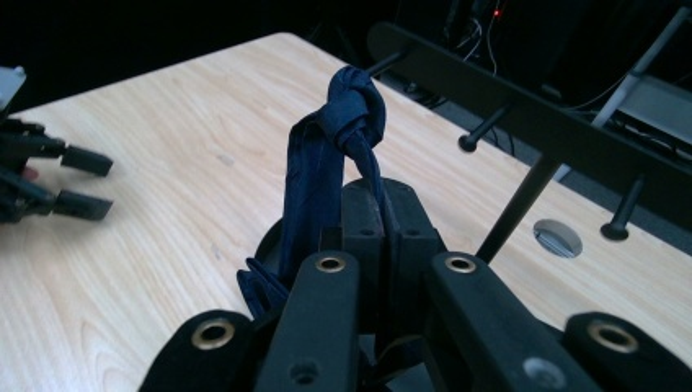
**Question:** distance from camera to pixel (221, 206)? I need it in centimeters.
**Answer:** Its depth is about 36.0 centimeters.

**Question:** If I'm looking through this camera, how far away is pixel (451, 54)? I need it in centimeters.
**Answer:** 18.7 centimeters from the camera.

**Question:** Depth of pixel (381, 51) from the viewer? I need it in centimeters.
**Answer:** 21.3 centimeters from the camera.

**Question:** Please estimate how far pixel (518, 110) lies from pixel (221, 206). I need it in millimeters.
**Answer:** Approximately 286 millimeters.

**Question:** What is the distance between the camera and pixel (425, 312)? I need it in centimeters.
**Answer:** Maybe 7.8 centimeters.

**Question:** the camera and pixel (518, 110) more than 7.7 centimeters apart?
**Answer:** Yes.

